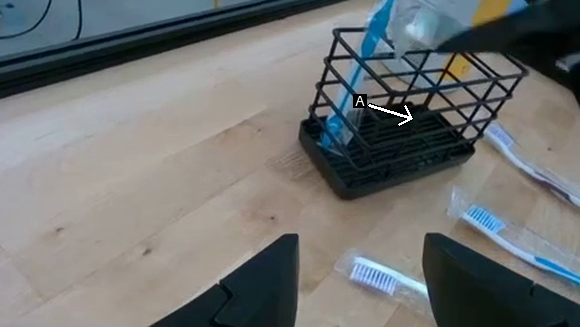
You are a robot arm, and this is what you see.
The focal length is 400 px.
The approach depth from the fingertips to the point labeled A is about 0.254 metres.
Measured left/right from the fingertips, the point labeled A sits 0.067 metres right.
